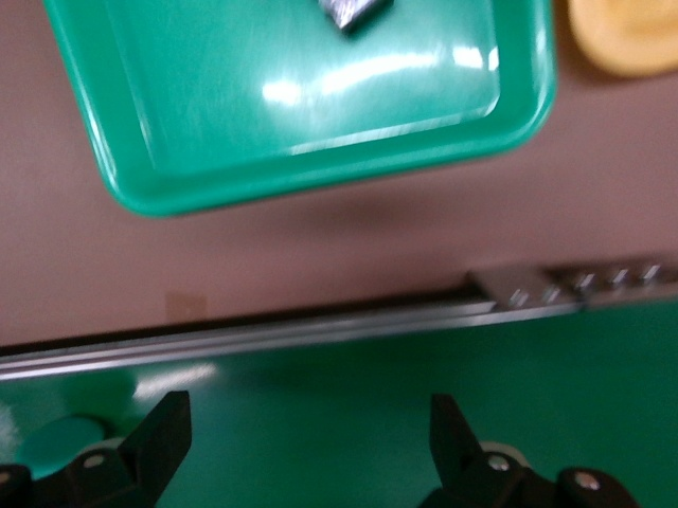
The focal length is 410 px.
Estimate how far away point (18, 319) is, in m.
0.297
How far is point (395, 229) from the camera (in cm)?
25.5
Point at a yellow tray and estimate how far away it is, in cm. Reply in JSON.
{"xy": [627, 36], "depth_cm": 19.3}
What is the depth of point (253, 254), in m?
0.268
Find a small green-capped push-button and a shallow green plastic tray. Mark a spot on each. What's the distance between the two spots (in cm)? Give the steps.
Small green-capped push-button: at (55, 443), depth ~ 23.2 cm
Shallow green plastic tray: at (217, 103), depth ~ 24.4 cm
Difference in the image plane ~ 21.8 cm
Depth difference = 24.4 - 23.2 = 1.2 cm
Total distance = sqrt(difference in the image plane**2 + depth difference**2) = sqrt(21.8**2 + 1.2**2) = 21.8 cm
